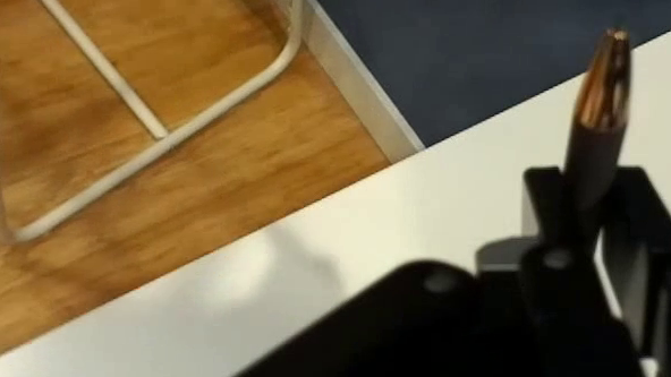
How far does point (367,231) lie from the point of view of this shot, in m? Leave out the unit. 0.358
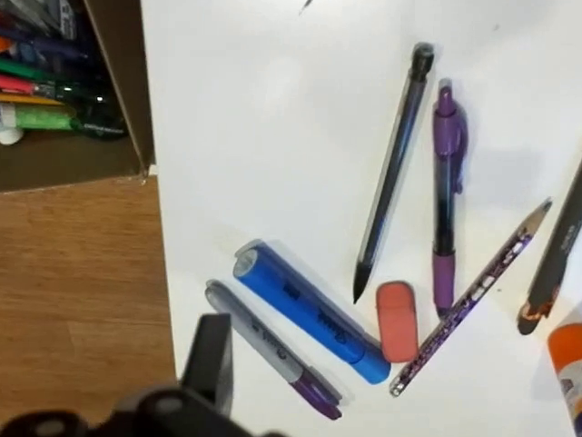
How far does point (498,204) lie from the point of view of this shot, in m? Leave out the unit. 0.319
